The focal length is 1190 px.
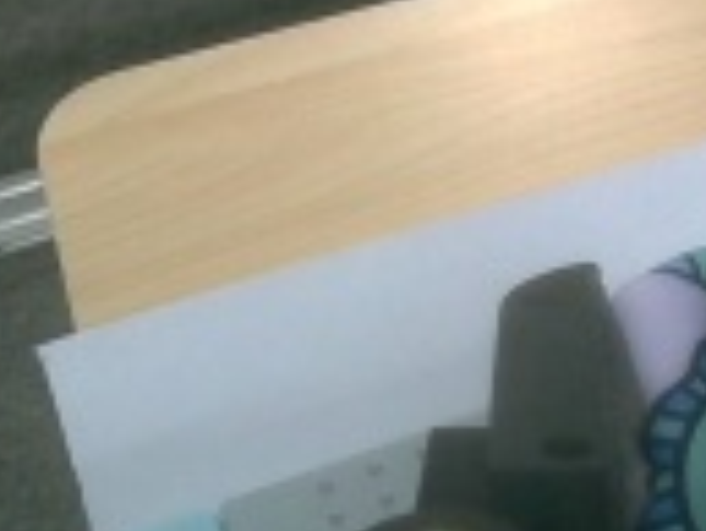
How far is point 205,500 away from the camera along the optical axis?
230mm

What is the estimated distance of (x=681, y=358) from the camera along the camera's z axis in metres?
0.095

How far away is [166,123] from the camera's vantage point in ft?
1.063

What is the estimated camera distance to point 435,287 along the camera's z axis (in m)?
0.254

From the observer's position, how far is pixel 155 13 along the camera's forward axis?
1.316 meters

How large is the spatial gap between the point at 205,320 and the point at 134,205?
0.063 meters

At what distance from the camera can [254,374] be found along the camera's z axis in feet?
0.808

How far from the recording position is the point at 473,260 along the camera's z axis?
0.257 m

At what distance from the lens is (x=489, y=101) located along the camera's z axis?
31.8 cm

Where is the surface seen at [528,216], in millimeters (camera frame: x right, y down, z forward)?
(40, -11, 264)

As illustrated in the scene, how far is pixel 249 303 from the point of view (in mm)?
257

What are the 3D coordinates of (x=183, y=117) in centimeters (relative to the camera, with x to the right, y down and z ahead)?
(-4.3, -3.9, 32.4)

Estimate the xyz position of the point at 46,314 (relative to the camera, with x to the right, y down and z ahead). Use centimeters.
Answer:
(-25.8, 4.4, 107.9)
